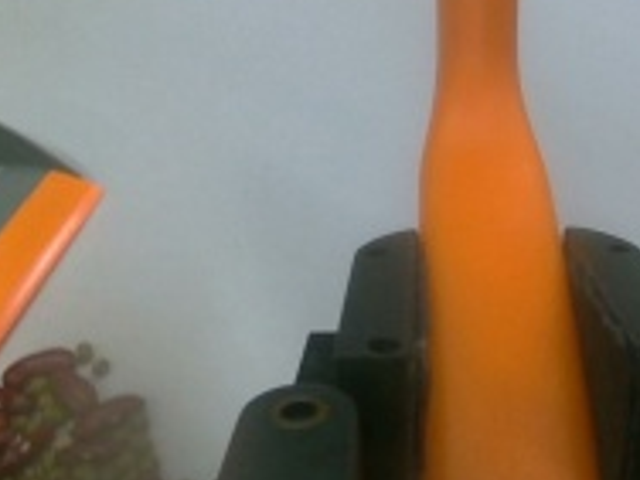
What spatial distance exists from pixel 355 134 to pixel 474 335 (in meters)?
0.174

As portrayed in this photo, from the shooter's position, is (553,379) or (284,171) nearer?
(553,379)

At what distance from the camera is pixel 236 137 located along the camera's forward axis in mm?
260

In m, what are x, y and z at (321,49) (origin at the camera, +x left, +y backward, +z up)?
(-0.002, -0.294, 0.075)

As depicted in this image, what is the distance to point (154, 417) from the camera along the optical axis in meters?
0.187

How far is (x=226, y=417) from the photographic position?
0.184m

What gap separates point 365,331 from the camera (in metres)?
0.081

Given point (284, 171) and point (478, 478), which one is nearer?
point (478, 478)

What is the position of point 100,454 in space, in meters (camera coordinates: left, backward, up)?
(0.050, -0.179, -0.050)

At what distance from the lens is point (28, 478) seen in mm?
175

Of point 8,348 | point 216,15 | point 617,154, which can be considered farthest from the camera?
point 216,15

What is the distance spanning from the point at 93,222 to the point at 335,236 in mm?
74

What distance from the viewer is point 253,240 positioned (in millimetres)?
225

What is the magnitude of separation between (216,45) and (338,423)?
0.254 meters

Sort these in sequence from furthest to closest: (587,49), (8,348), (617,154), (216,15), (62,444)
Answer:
1. (216,15)
2. (587,49)
3. (617,154)
4. (8,348)
5. (62,444)

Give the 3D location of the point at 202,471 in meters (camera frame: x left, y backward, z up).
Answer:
(0.026, -0.175, -0.053)

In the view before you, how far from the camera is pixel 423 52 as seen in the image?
28.7cm

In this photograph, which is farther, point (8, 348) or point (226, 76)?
point (226, 76)

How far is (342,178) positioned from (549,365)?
161 millimetres

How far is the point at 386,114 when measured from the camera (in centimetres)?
26.2

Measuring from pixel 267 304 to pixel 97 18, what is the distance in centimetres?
17.7

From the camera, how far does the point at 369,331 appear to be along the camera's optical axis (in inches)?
3.19

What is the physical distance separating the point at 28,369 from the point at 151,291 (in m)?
0.036
